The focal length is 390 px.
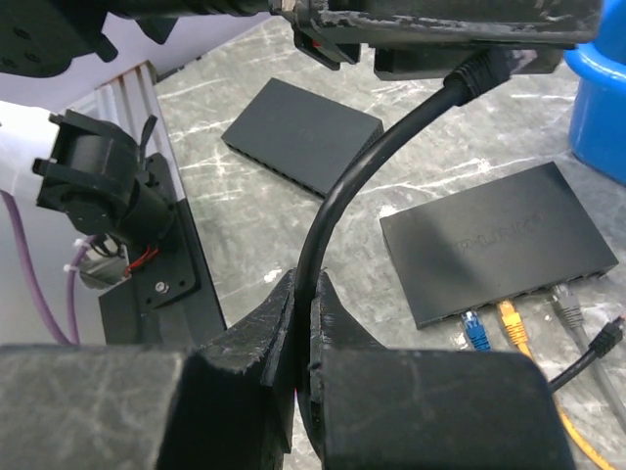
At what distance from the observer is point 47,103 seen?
58.0 cm

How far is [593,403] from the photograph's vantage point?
27.4cm

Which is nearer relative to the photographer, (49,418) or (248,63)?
(49,418)

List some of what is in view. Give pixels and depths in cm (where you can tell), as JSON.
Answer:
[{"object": "loose black plug", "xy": [611, 333], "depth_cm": 27.2}, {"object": "black cable", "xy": [341, 201]}, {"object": "switch", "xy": [494, 245], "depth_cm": 31.4}]

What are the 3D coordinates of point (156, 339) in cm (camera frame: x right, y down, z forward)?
(-16.3, 10.6, 38.1)

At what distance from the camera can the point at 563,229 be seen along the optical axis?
30.5 centimetres

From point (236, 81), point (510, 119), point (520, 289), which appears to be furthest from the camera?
point (236, 81)

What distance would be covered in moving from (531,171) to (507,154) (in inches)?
1.86

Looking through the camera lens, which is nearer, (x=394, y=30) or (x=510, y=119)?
(x=394, y=30)

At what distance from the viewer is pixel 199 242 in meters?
0.421

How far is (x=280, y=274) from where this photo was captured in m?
0.382

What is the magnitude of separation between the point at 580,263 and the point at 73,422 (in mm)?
341

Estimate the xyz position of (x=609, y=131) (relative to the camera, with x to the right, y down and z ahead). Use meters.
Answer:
(0.221, -0.077, 0.291)

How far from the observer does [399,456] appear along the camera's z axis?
29 mm

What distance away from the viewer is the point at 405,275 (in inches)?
12.73

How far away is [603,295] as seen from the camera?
0.988ft

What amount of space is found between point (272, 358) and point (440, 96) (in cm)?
9.6

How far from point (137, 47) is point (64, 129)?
31.6 centimetres
